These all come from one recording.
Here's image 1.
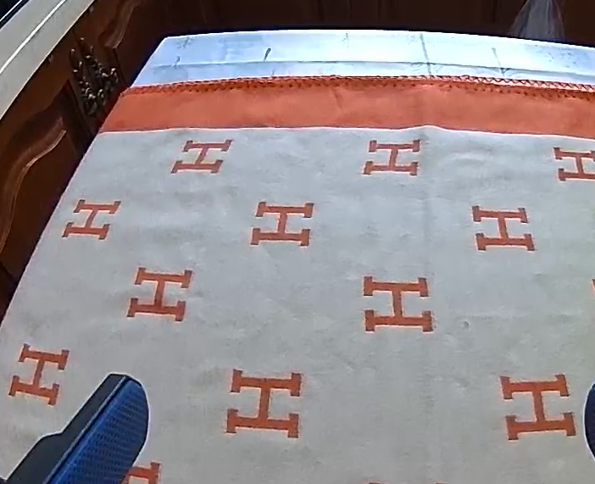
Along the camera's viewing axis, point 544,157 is 43.4 centimeters out.
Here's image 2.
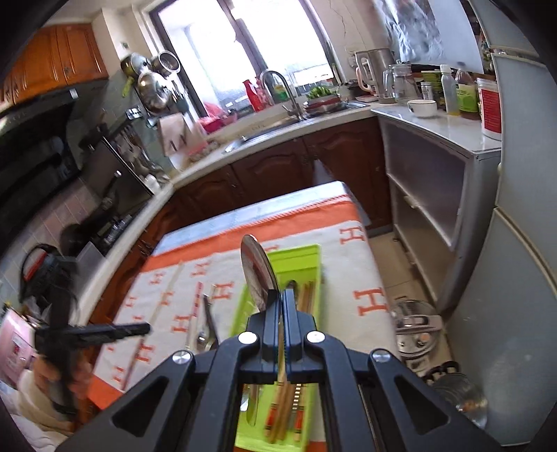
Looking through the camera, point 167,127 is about 100.4 centimeters away.
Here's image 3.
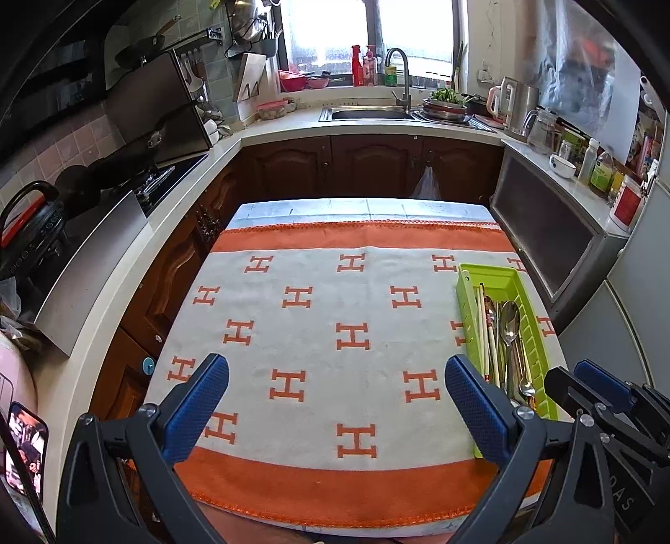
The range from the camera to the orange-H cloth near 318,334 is 36.8 centimeters.
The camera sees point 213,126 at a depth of 78.9 centimeters.
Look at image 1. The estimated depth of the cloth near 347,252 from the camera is 38.9 centimeters.
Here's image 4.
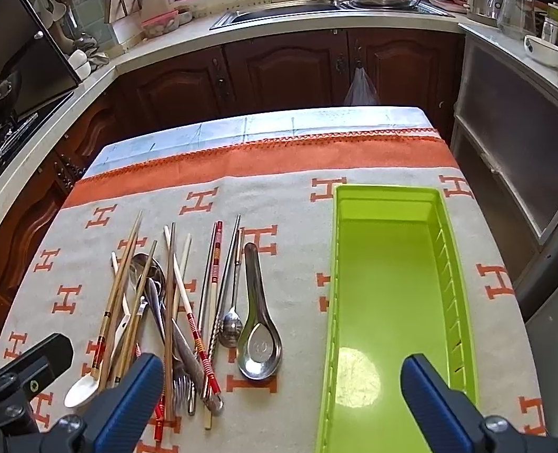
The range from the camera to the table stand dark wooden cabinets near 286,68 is 90.1 centimeters.
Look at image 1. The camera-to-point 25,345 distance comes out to 36.5 centimeters.
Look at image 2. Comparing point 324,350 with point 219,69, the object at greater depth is point 219,69.
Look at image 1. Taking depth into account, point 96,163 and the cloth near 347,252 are 27.3 centimeters apart.
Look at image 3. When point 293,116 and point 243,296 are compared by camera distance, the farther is point 293,116.
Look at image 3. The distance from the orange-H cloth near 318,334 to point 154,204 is 53.7 centimeters.
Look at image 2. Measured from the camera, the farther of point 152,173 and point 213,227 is point 152,173.
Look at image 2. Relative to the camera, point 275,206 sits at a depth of 58.7 centimeters.
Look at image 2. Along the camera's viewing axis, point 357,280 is 30.6 centimeters out.
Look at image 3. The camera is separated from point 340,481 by 22.8 centimeters.
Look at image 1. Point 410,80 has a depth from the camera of 52.0 centimeters.
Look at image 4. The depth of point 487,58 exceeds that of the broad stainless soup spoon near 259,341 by 37.6 centimeters.
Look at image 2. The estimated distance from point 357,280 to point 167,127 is 127.5 centimeters.
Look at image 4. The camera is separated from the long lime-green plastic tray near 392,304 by 28.5 centimeters.
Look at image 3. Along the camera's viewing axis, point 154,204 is 51.7 centimeters out.
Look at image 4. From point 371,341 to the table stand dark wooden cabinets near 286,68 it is 86.9 centimeters.
